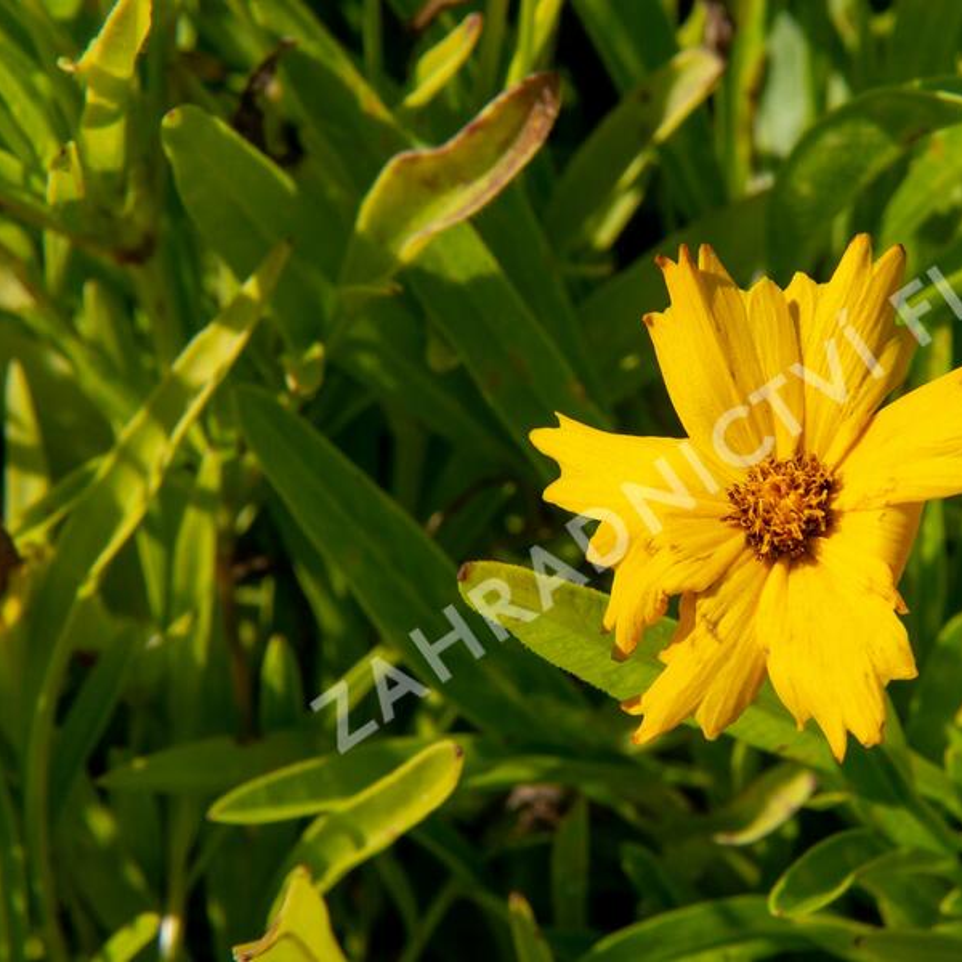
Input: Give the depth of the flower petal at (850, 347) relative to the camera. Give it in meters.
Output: 0.228 m
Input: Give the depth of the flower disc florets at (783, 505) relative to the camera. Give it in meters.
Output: 0.232 m
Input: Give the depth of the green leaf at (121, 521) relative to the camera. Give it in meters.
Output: 0.279 m
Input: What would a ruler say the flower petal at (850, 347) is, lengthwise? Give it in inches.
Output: 0.8 in
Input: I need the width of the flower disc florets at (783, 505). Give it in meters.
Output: 0.010 m
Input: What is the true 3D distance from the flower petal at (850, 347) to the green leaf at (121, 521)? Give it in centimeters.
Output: 9.5 cm
